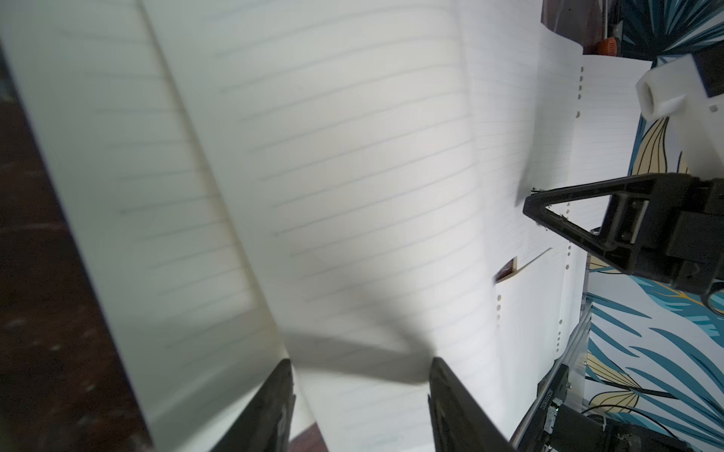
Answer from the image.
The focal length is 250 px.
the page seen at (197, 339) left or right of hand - Left
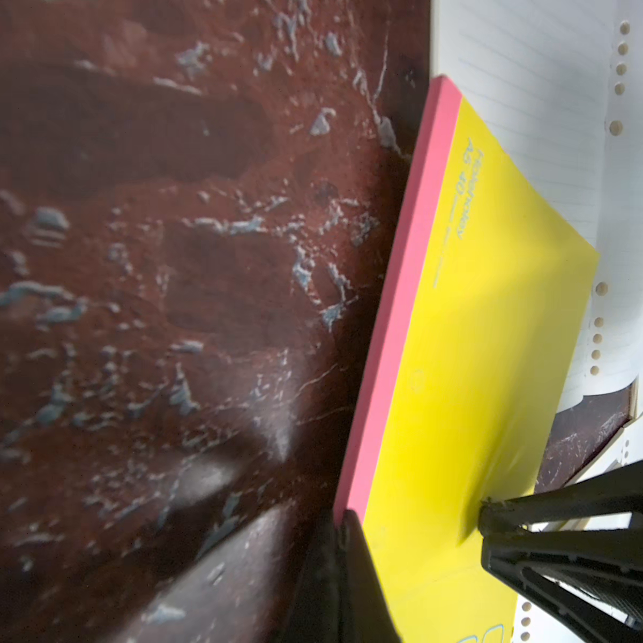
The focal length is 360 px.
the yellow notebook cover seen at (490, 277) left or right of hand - Right
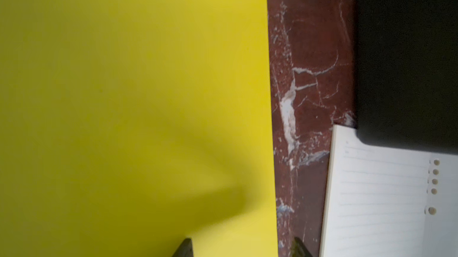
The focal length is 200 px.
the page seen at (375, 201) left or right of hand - Right
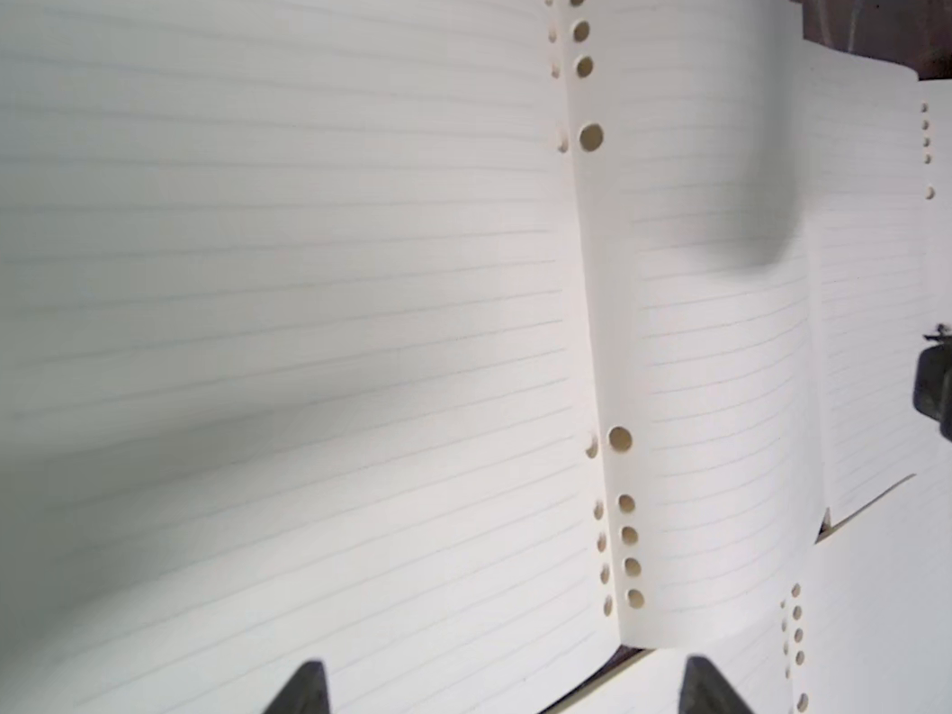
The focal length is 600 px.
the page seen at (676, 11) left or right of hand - Right
